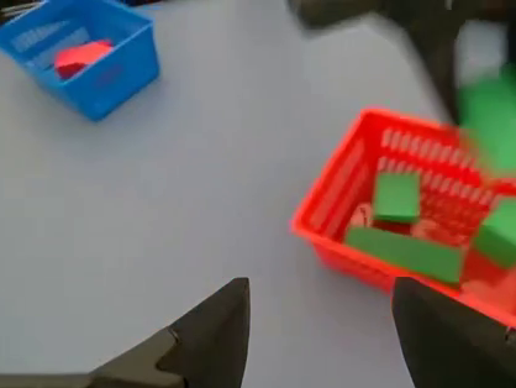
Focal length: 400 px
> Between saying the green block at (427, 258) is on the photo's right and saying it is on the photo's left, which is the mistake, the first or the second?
the second
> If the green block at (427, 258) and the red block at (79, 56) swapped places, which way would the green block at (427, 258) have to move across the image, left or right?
left
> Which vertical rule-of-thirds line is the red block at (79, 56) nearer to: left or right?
left
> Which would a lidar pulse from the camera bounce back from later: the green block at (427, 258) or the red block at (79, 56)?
the red block
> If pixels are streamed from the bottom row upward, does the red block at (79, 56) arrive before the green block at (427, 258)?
no
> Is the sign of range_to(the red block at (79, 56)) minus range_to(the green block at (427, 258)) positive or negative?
positive
